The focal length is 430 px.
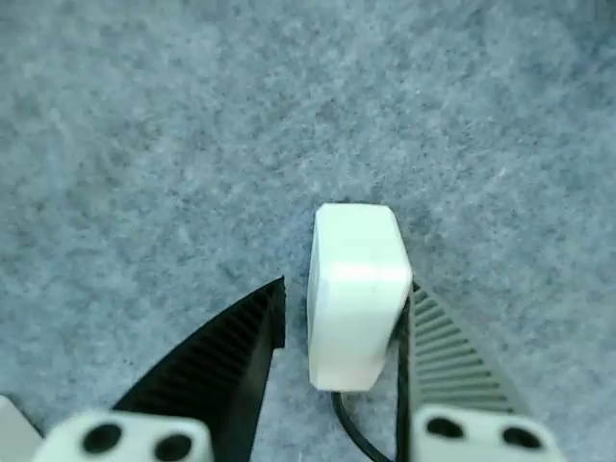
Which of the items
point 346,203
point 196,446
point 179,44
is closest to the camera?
point 196,446

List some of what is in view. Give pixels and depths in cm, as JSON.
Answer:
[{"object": "outlet socket", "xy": [356, 290], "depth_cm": 10.3}]

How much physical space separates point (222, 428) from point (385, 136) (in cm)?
7.8

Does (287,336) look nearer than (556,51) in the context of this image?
No

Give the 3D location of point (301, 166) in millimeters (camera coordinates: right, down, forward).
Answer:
(-2, -18, 116)

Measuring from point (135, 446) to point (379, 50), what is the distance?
9.5 centimetres

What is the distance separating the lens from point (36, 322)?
0.449 ft

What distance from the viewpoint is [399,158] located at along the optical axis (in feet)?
0.382

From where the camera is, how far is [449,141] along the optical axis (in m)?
0.115

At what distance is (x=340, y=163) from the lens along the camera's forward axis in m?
0.116

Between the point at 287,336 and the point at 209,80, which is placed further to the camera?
the point at 287,336

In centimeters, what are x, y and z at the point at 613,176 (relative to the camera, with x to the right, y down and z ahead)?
(8.5, -1.5, 12.2)

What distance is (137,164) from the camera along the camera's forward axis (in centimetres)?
11.3

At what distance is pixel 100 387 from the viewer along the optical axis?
0.153 m

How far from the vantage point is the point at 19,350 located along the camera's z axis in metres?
0.142

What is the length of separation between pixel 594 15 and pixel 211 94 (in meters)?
0.092

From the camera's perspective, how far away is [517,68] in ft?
0.349

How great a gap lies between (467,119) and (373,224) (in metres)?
0.036
